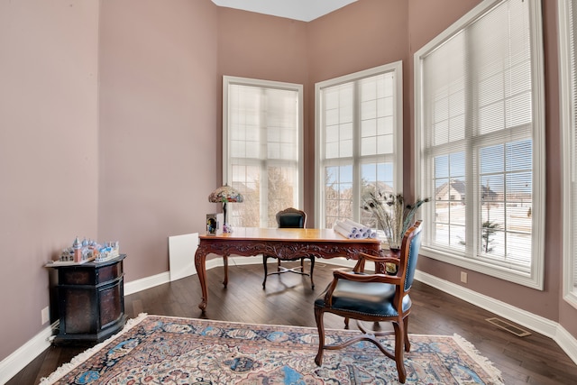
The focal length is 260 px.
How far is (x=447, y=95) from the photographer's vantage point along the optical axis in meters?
3.36

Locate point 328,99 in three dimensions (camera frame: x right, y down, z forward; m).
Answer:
(0.73, -1.69, 4.71)

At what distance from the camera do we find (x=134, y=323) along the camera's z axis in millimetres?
2389

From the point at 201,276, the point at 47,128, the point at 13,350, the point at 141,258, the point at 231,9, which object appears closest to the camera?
the point at 13,350

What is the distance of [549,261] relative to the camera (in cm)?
225

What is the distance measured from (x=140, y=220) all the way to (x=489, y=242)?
412cm

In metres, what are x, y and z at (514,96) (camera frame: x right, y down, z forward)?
(2.25, -0.96, 2.59)

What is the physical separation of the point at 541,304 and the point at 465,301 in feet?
2.32

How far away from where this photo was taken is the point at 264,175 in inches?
185

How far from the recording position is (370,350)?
6.57 feet

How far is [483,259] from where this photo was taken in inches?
113

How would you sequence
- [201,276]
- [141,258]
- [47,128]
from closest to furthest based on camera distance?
[47,128], [201,276], [141,258]

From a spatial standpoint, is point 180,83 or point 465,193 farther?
point 180,83

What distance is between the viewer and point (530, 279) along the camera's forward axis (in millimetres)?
2365

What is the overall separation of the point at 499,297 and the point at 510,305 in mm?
114

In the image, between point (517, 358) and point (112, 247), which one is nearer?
point (517, 358)

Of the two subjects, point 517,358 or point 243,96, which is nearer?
point 517,358

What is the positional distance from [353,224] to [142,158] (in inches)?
108

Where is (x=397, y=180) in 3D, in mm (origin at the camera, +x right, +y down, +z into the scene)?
(1688, -182, 4023)

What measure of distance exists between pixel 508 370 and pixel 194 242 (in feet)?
12.1

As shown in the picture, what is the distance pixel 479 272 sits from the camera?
112 inches

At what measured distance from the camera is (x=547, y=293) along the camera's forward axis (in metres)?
2.26

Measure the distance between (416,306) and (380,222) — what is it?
1375 mm
